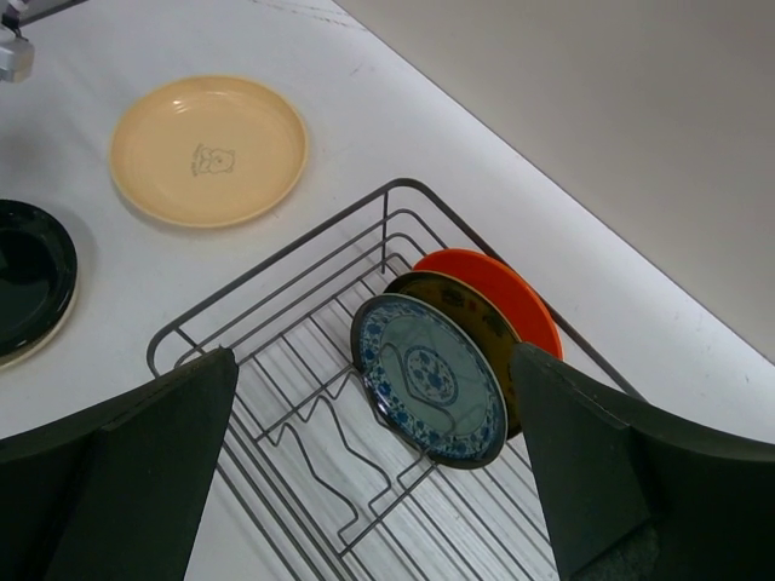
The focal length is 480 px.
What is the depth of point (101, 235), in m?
0.46
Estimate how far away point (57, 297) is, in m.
0.41
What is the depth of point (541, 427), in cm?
12.0
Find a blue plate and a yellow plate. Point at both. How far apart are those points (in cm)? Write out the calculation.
Blue plate: pixel (431, 384), depth ≈ 37.3 cm
Yellow plate: pixel (208, 150), depth ≈ 51.6 cm
Difference across the image ≈ 32.1 cm
Depth difference = 51.6 − 37.3 = 14.3 cm
Distance = √(difference across the image² + depth difference²) = √(32.1² + 14.3²) = 35.1 cm
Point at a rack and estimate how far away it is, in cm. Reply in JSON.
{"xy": [340, 501], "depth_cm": 39.3}
